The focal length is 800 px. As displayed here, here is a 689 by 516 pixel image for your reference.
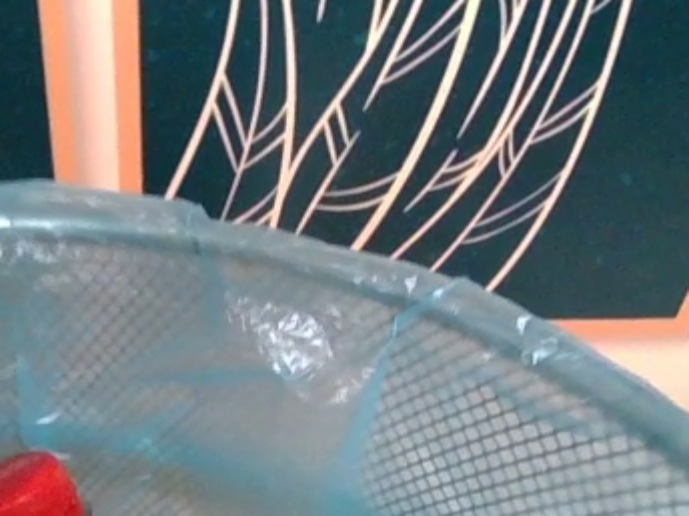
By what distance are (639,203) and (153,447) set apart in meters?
0.329

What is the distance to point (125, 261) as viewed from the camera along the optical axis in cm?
17.0

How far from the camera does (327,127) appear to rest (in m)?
0.385

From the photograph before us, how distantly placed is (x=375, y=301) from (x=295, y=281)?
0.057 ft

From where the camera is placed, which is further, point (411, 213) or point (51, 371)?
point (411, 213)

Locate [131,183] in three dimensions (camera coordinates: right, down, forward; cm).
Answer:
(-10.3, -3.6, 37.8)

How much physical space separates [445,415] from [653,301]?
0.356 metres

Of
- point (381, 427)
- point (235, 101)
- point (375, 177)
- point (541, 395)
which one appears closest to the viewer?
point (541, 395)

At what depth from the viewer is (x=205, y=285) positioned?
171 millimetres

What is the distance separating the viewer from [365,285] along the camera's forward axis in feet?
0.538

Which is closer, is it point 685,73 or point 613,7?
point 613,7

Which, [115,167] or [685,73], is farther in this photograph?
[685,73]

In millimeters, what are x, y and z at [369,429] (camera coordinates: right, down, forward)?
(5, 37, 172)

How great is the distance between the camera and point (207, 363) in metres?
0.178

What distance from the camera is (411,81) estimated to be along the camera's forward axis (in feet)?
1.251

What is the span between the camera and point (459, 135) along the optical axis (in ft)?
1.317

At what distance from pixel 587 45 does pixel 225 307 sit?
27.8 centimetres

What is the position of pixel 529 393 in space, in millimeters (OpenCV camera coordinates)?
(34, 25, 150)

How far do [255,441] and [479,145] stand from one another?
0.841 feet

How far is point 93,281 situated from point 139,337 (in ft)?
0.056

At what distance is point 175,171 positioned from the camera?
380mm

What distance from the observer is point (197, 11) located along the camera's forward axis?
0.344 meters

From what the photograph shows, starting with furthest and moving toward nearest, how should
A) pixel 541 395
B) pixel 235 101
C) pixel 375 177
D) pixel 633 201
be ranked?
pixel 633 201 > pixel 375 177 > pixel 235 101 > pixel 541 395
